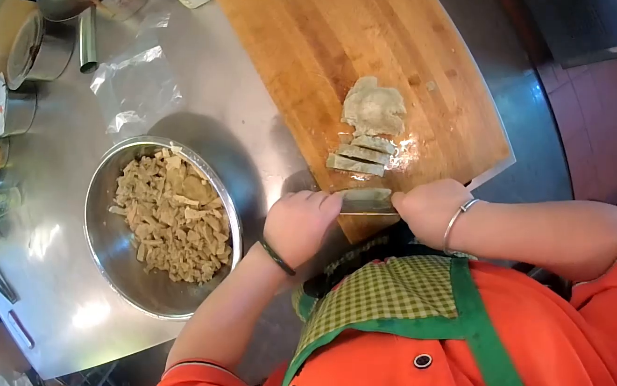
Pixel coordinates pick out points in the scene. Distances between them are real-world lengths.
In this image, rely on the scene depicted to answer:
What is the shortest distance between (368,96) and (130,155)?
0.37m

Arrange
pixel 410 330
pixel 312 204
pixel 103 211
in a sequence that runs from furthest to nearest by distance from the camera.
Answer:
pixel 103 211
pixel 312 204
pixel 410 330

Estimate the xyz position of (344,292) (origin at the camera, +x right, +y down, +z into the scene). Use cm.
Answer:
(3.5, 9.8, 26.7)

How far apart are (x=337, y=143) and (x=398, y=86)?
0.422 ft

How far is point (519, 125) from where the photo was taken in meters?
1.25

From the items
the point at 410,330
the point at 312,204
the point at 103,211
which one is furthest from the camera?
the point at 103,211

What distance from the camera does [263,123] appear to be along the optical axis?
0.66 meters

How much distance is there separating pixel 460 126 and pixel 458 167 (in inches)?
2.58

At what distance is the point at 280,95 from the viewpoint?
398 mm

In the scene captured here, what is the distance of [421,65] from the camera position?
38.8cm

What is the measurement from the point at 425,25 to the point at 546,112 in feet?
4.51

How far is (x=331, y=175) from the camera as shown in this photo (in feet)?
1.39

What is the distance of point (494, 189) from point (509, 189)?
4.07 inches

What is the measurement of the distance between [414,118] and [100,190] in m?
0.52

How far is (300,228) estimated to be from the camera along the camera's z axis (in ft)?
1.06

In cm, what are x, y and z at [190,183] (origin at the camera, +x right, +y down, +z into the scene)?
(-17.3, -1.5, 39.4)

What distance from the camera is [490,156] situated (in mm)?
404

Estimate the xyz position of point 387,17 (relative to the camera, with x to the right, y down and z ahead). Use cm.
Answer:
(12.2, -27.6, 37.6)

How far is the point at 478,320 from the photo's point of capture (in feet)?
0.52

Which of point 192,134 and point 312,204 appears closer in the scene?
point 312,204

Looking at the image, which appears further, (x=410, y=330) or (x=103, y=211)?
(x=103, y=211)

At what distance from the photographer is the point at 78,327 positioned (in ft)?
4.84
